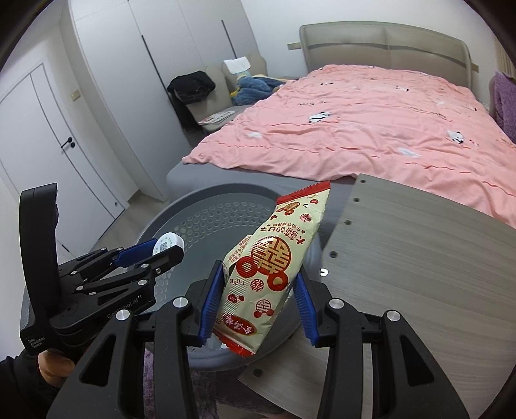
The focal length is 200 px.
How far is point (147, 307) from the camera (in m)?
0.11
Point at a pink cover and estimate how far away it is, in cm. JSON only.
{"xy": [382, 130], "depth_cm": 51.1}
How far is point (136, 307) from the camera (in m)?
0.10
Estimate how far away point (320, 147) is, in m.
0.54
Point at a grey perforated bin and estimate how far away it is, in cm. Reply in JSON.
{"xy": [212, 219], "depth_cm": 34.6}
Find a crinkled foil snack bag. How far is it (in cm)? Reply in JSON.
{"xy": [262, 267], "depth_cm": 10.4}
